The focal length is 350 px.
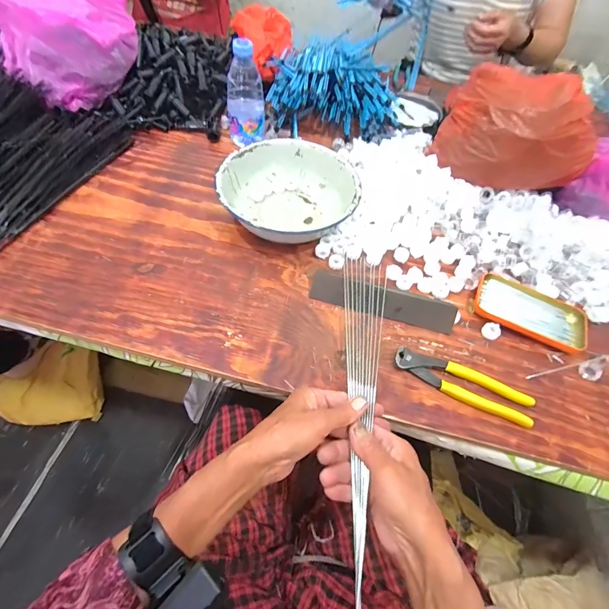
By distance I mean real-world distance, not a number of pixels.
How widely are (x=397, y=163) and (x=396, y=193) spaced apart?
76 mm

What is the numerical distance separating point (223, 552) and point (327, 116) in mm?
756

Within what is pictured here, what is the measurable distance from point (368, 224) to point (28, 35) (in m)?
0.647

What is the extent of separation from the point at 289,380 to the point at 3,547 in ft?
3.295

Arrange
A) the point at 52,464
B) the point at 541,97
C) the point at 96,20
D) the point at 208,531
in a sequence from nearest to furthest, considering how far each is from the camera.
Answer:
the point at 208,531
the point at 541,97
the point at 96,20
the point at 52,464

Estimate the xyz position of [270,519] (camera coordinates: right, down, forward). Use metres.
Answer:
(-0.044, 0.282, 0.456)

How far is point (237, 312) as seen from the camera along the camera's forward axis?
0.458 meters

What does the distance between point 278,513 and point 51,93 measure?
0.763m

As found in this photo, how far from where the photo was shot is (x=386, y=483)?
11.90 inches

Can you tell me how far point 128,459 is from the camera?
1017 millimetres

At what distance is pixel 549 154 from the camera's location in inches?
20.88

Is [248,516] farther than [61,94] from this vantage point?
No

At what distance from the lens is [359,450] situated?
0.338 metres

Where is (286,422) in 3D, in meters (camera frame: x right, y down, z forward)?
(-0.017, 0.112, 0.328)

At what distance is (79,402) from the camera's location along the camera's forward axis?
3.412 feet

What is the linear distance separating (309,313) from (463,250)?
266 mm

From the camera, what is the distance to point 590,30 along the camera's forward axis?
1.358 metres

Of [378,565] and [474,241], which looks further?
[474,241]

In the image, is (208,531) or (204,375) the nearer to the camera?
(208,531)

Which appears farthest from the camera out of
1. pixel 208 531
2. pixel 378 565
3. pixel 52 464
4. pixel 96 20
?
pixel 52 464

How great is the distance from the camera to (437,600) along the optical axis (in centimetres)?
26.8

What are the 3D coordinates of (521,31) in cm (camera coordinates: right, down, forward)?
(53.0, -66.6, 84.7)

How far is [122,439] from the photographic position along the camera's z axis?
1.034m
